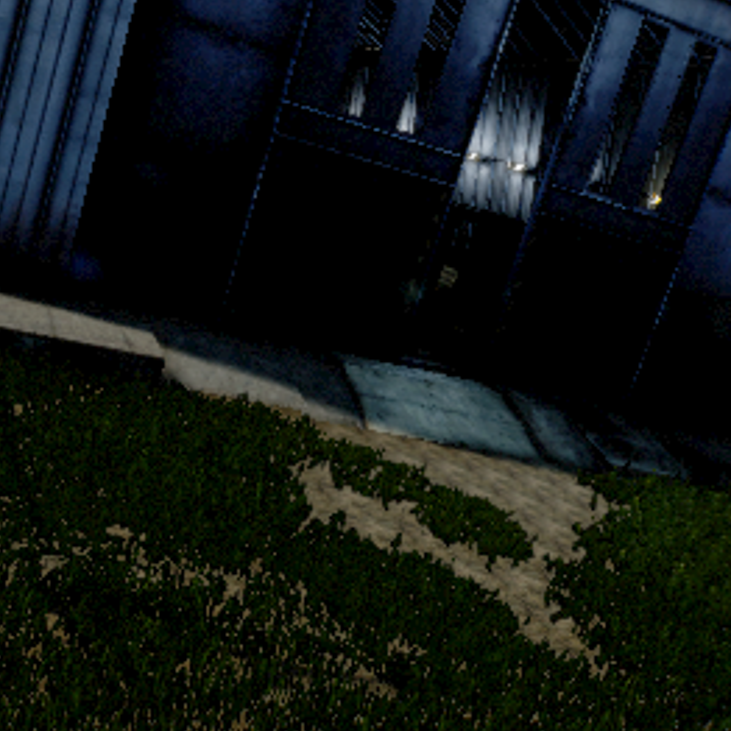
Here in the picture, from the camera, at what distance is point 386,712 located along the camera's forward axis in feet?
30.1

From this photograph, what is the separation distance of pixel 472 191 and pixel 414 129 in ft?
23.0

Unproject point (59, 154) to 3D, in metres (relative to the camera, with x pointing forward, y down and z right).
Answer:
(17.14, -4.30, -6.21)

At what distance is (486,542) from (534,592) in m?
1.10

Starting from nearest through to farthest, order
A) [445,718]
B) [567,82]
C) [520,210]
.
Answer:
[445,718] < [567,82] < [520,210]

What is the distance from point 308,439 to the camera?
52.2ft

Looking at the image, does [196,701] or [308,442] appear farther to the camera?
[308,442]

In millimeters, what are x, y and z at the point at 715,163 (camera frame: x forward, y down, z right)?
(23241, -5257, 8720)

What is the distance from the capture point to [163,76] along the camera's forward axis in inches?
703

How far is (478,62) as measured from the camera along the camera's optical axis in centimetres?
1984

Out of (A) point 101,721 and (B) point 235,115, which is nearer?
(A) point 101,721

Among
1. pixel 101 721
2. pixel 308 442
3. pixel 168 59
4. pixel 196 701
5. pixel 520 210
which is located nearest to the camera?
pixel 101 721

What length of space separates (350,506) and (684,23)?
1500 centimetres

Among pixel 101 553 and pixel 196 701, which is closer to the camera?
pixel 196 701

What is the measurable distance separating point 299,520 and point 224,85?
33.7 feet

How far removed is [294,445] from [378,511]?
6.83ft

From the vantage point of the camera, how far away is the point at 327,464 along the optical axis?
611 inches

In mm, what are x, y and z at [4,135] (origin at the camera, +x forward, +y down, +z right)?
(16601, -4582, -7161)

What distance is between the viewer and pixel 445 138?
20.2 m

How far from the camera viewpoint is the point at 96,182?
17.4m

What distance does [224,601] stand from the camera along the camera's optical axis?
1024cm

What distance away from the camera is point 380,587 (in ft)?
38.7

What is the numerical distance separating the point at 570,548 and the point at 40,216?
11775 millimetres
